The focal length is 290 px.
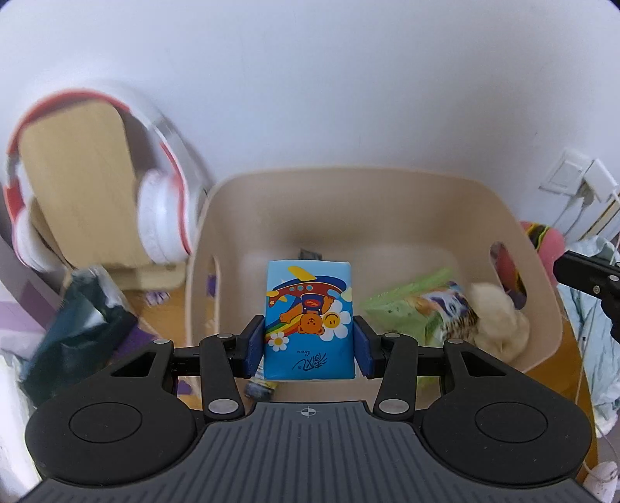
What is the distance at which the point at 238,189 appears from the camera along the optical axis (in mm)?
241

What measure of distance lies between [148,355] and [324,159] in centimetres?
20.3

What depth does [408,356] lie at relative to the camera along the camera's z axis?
82 mm

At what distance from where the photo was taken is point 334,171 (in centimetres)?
24.3

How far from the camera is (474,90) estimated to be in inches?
7.56

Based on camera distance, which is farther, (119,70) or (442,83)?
(442,83)

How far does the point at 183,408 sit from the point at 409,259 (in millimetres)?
284

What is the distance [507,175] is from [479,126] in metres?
0.105

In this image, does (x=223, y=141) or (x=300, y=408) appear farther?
(x=223, y=141)

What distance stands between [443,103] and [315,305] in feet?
0.668

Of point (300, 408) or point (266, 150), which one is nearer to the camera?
point (300, 408)

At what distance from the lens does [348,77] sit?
0.585 feet

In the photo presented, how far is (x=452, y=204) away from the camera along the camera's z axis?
28.6 cm

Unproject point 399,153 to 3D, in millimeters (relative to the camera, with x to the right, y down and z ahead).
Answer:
(82, -90, 241)

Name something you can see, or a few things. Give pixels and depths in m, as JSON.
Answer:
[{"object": "open bin", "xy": [386, 182], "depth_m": 0.260}]

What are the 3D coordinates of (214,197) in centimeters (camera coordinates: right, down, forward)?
(-8.0, -4.7, 23.1)

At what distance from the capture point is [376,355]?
95 mm

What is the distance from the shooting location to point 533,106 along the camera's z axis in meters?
0.204
